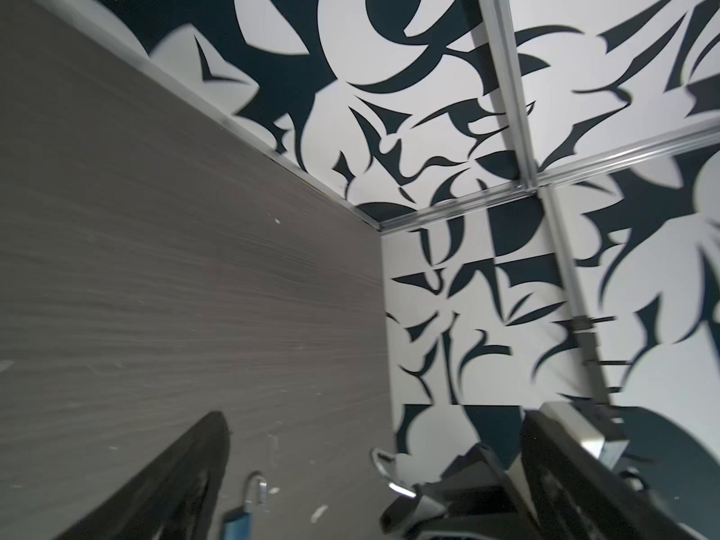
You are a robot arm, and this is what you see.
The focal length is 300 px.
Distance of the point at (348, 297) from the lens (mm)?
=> 688 millimetres
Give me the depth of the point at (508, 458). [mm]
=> 667 millimetres
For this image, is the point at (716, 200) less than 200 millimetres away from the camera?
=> no
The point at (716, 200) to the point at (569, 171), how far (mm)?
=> 255 millimetres
